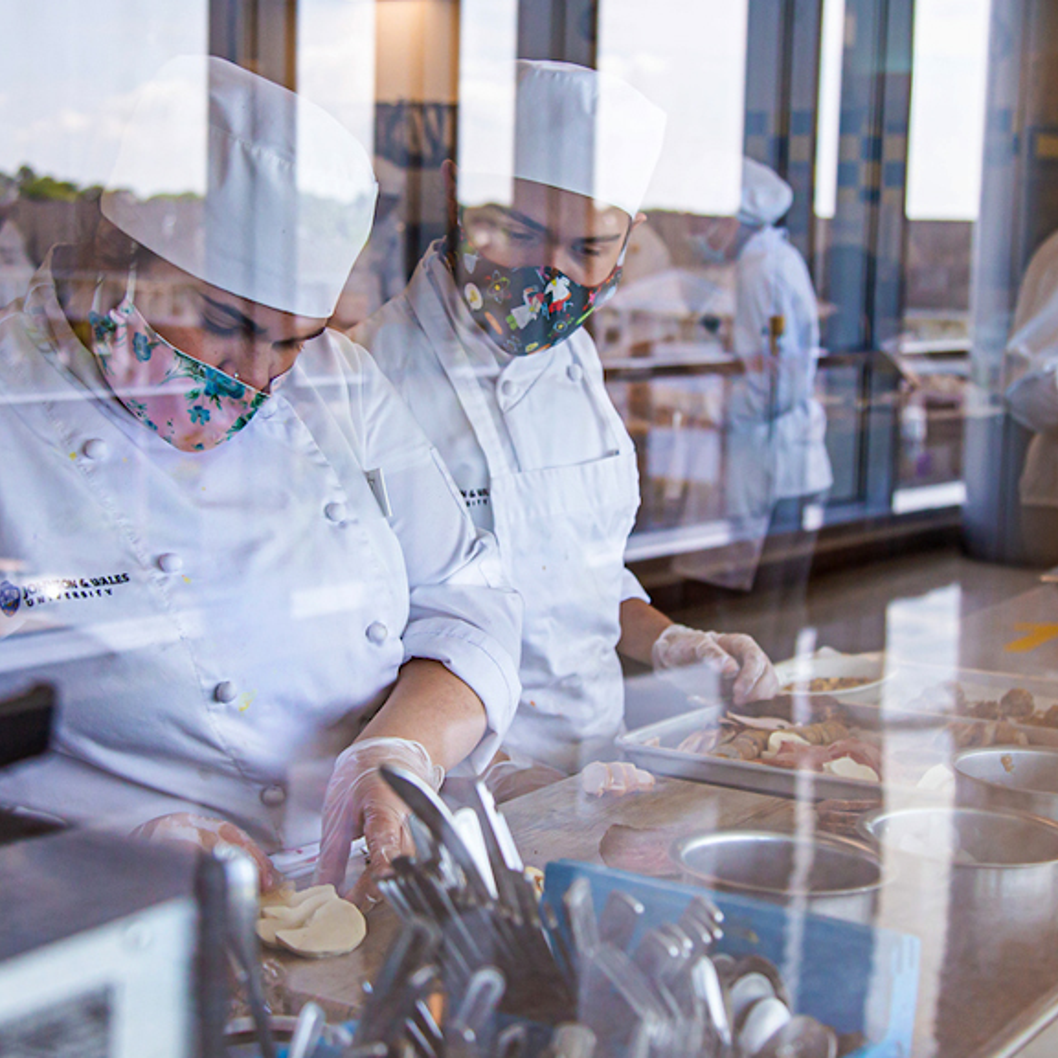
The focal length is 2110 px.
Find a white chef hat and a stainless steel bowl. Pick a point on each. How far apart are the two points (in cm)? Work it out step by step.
White chef hat: pixel (243, 184), depth ≈ 194.5 cm
Stainless steel bowl: pixel (983, 880), depth ≈ 163.0 cm
Difference in the image plane ≈ 84.9 cm
Depth difference = 194.5 - 163.0 = 31.5 cm
Distance = √(difference in the image plane² + depth difference²) = √(84.9² + 31.5²) = 90.6 cm
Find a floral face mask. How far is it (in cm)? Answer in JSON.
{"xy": [169, 381], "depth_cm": 193.9}
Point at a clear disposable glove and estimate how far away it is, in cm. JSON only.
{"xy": [368, 812], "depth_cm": 171.0}
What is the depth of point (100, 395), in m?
1.94
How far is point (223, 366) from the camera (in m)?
1.95
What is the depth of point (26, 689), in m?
1.98
